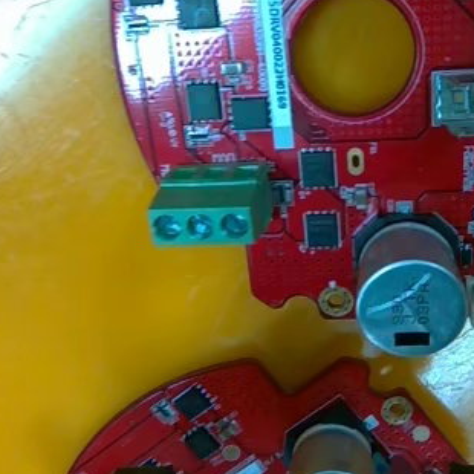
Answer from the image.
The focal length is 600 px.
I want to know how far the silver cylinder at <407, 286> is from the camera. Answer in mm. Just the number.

85

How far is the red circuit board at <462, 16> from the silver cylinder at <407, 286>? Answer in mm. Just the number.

40

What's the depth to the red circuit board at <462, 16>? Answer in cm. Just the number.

8.7

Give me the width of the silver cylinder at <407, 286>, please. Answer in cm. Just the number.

1.5

